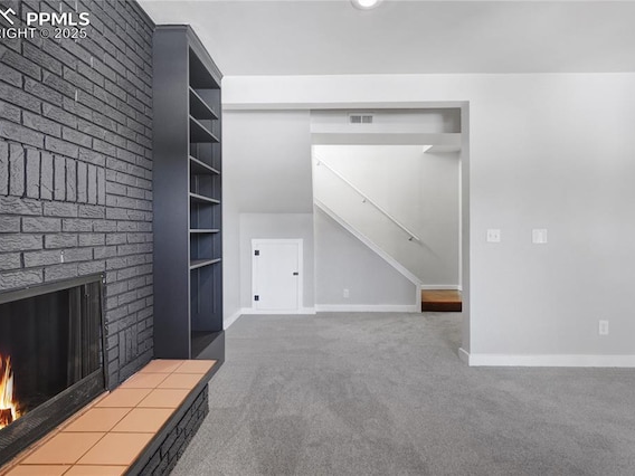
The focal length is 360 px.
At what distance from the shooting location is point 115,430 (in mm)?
1425

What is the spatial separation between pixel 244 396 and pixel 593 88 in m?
3.83

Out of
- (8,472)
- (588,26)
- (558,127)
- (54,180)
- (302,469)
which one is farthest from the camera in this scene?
(558,127)

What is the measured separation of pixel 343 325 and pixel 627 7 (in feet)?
12.2

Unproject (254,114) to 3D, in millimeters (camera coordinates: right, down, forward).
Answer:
(-657, -1277, 3744)

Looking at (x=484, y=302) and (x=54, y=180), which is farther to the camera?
(x=484, y=302)

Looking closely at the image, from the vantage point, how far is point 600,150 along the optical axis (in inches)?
127

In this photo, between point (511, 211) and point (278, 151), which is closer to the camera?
point (511, 211)

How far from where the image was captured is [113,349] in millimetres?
1824

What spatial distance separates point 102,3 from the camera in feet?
5.79

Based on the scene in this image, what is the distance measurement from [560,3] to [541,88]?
1165 mm

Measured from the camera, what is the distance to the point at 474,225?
322 centimetres

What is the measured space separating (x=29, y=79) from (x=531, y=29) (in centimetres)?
286

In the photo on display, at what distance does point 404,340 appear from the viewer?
3.94 m

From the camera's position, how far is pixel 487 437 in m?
2.07

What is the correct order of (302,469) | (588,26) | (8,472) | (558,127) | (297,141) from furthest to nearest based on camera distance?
(297,141), (558,127), (588,26), (302,469), (8,472)

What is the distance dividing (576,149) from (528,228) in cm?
80

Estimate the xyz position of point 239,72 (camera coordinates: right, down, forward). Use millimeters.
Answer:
(-668, -1421, 3097)

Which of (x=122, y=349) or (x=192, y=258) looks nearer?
(x=122, y=349)

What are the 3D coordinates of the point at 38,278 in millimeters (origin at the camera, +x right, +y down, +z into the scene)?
(-1039, 151, 1325)

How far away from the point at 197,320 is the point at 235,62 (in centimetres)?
212

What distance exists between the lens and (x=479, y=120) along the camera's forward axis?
3.23m

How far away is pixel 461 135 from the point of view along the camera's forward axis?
3517 mm
